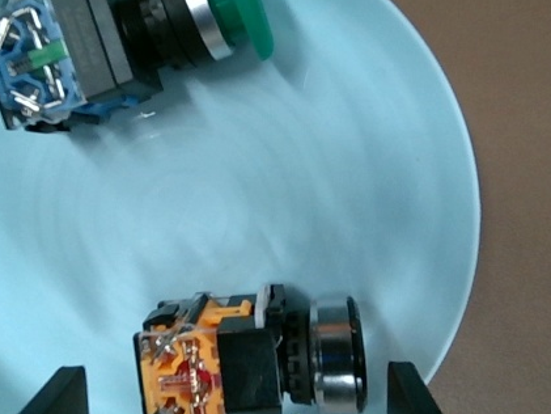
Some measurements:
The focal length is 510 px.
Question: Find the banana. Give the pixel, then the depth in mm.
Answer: I can't spot any banana.

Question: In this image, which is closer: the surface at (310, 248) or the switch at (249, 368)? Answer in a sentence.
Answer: Of the two, the surface at (310, 248) and the switch at (249, 368), the one nearest the camera is the switch at (249, 368).

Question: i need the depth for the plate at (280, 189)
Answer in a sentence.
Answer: The camera is separated from the plate at (280, 189) by 165 mm.

